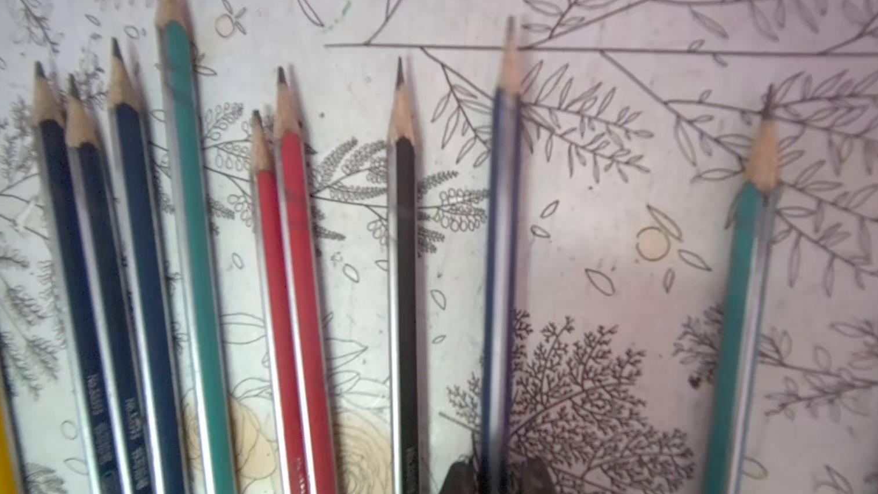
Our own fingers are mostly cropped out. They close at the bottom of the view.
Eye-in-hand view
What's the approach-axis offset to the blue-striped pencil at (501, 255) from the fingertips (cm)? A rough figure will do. 2 cm.
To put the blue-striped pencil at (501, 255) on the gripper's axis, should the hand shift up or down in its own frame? Up.
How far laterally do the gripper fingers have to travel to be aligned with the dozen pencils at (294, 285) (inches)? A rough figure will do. Left by 2 in.
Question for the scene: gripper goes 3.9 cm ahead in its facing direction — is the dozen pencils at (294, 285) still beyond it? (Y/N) N.
